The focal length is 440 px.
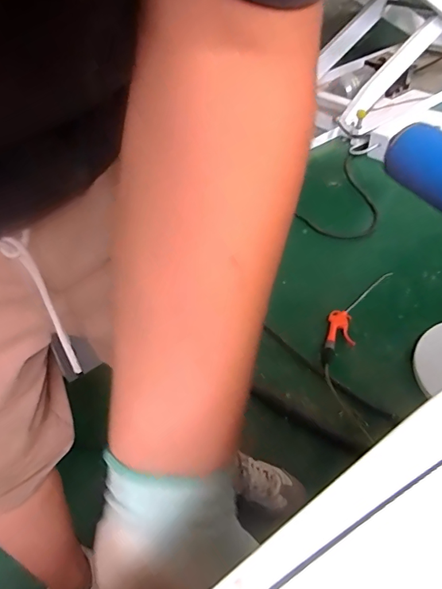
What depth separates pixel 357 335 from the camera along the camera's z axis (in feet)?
4.48

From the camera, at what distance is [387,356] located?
1291 millimetres

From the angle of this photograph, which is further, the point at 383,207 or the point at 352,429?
the point at 383,207

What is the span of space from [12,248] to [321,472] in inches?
34.41

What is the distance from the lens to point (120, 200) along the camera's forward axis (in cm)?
22.6

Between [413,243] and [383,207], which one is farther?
[383,207]

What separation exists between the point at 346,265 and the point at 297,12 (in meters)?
1.52

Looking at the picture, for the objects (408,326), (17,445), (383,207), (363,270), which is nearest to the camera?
(17,445)

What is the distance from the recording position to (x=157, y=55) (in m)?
0.19

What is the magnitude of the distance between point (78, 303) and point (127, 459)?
25.2 centimetres

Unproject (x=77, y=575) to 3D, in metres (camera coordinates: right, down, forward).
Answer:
(-0.249, 0.486, 0.766)

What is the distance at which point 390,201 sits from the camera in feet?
5.81

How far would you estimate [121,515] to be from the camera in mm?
233

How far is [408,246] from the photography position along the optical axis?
5.213 ft

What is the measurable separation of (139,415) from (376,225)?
1.66 m

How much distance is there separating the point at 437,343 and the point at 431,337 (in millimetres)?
24

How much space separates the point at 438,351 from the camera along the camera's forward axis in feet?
3.93

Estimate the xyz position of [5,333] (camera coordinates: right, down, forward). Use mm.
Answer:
(-219, 40, 449)

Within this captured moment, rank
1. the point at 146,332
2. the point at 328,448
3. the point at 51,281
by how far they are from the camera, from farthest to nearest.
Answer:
the point at 328,448, the point at 51,281, the point at 146,332

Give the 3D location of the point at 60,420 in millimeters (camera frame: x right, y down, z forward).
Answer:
(-229, 180, 631)

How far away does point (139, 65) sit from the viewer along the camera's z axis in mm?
200

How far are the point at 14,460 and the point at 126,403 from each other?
1.324 ft
